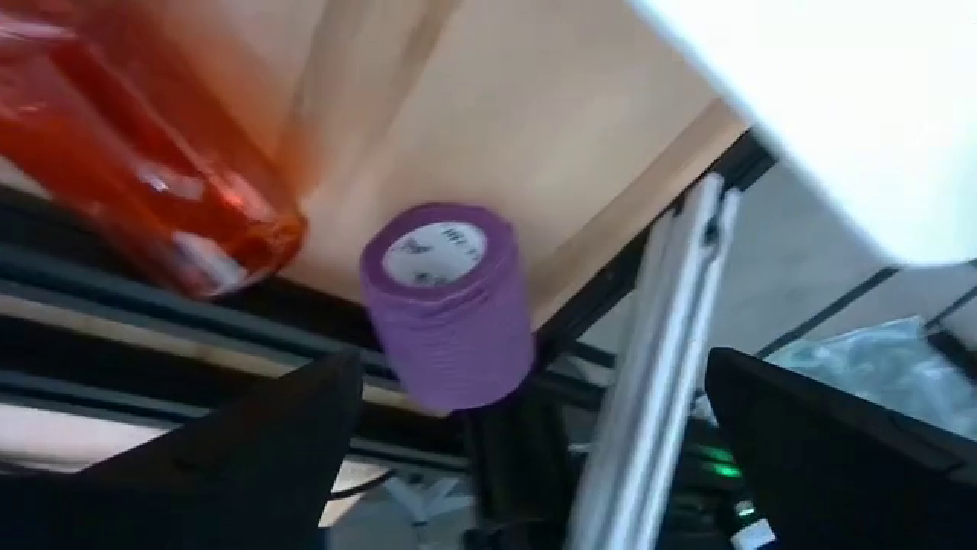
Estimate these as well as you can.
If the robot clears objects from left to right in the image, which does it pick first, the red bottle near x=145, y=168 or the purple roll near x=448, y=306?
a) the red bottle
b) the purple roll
a
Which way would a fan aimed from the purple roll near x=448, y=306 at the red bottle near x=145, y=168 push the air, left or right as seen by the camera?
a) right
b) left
b
